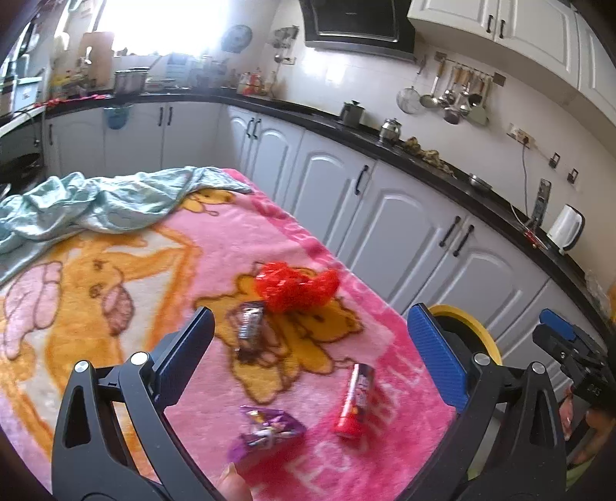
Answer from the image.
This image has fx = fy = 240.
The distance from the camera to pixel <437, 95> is 0.996 m.
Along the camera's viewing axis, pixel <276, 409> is 0.201 m out.
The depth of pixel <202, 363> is 0.217 m.
